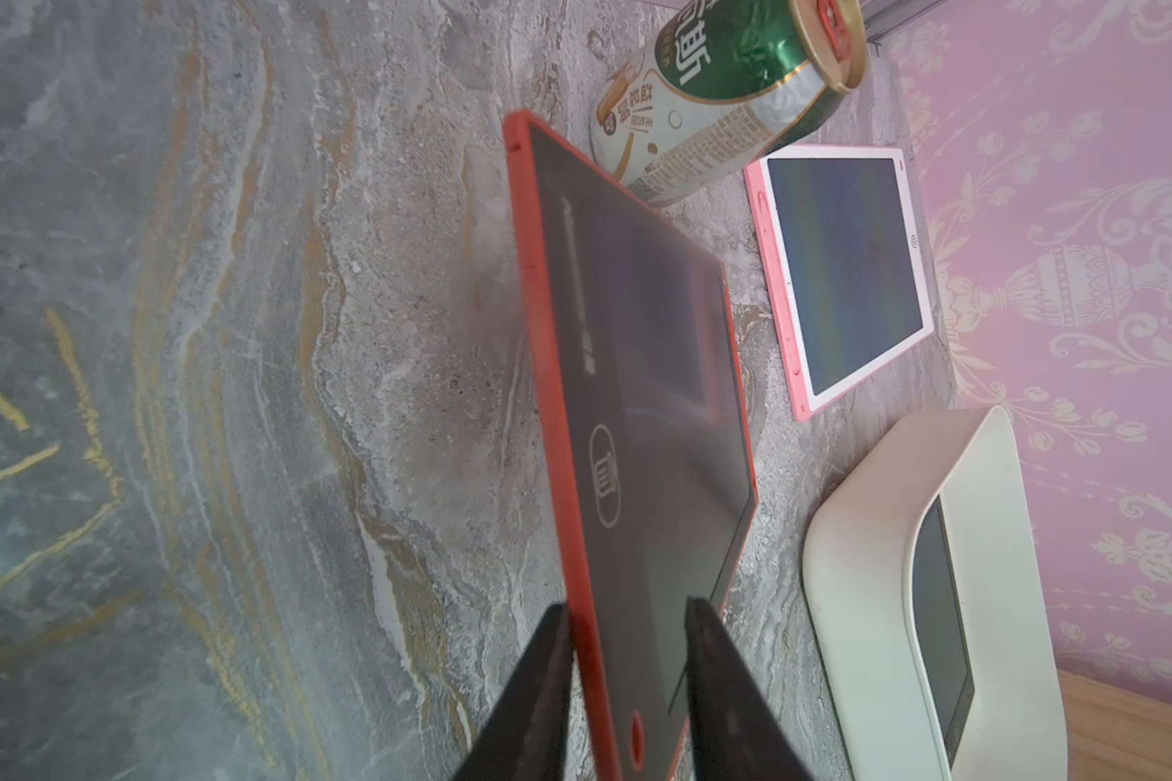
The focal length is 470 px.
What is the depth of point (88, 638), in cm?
12.4
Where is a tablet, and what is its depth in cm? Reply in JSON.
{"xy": [832, 206], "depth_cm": 39.0}
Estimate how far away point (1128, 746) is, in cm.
45.4
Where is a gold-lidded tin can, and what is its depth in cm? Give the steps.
Position in the image: (754, 62)
Endpoints: (676, 15), (796, 140)
Apparent span = √((796 - 676)² + (140 - 15)²) = 173 px
True span ≈ 6.4 cm
Depth = focal length · true span / apparent span = 470 · 6.4 / 173 = 17.4 cm
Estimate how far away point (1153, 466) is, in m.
0.48
